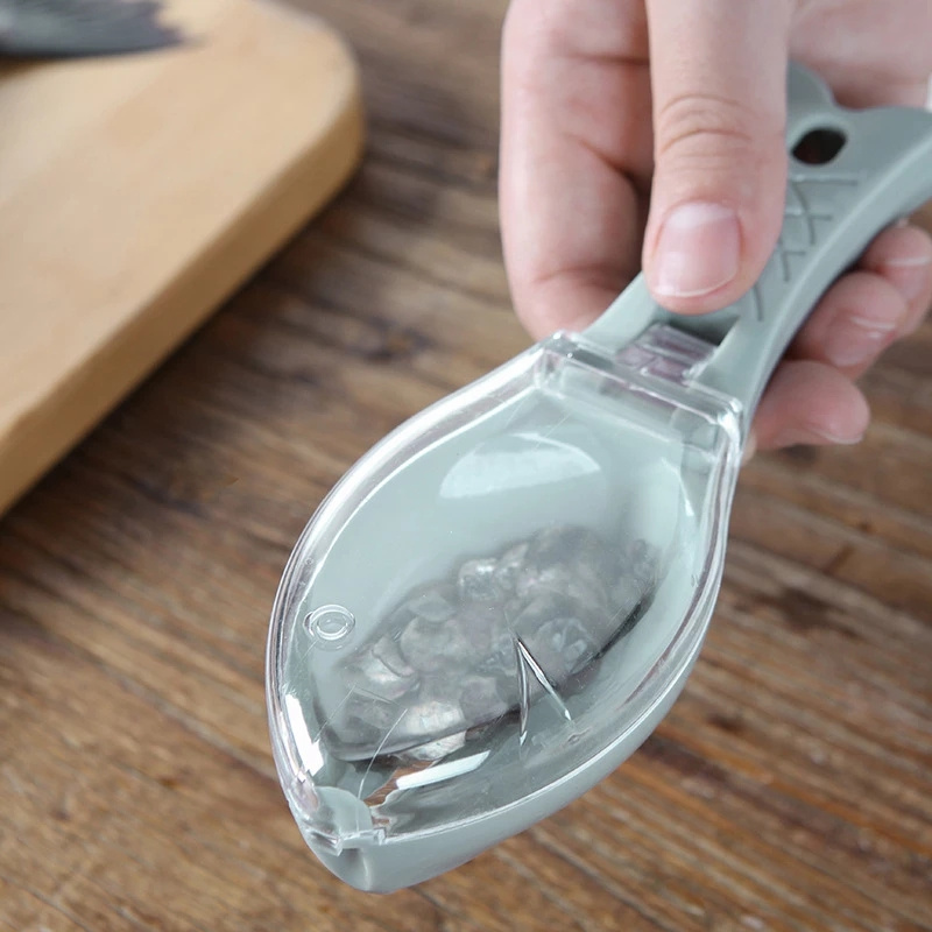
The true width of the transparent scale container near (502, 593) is 5.7 cm.
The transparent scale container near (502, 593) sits 25.5 cm from the camera.
